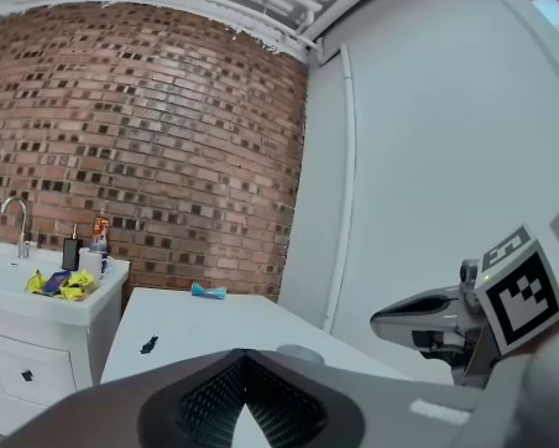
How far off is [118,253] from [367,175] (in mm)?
1146

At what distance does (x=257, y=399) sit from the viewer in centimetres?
7.5

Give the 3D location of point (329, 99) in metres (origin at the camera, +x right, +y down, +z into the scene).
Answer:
(0.326, -0.769, 1.092)

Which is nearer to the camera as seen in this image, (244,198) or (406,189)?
(406,189)

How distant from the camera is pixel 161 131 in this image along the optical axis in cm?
76.0

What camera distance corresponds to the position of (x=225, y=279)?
90.7cm

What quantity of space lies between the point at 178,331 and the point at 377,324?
1.351 feet

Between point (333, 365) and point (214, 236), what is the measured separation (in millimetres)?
747

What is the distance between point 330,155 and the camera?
1.005m

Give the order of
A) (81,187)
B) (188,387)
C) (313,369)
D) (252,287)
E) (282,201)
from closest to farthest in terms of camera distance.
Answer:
(188,387), (313,369), (81,187), (252,287), (282,201)

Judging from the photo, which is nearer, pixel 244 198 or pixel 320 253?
pixel 320 253

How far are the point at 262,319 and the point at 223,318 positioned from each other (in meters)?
0.136

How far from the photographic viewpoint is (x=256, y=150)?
104.0 centimetres

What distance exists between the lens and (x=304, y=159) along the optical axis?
118.9cm

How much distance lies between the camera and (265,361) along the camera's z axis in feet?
0.269

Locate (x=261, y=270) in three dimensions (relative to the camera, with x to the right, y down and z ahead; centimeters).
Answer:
(-9.8, 26.2, 102.8)

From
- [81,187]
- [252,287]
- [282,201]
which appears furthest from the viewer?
[282,201]

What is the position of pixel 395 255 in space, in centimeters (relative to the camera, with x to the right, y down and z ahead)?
(41.9, 10.0, 63.5)

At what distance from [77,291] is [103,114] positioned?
84.7cm

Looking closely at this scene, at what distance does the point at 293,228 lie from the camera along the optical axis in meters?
1.137

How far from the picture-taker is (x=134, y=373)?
0.174 meters

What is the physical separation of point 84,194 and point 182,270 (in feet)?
1.901
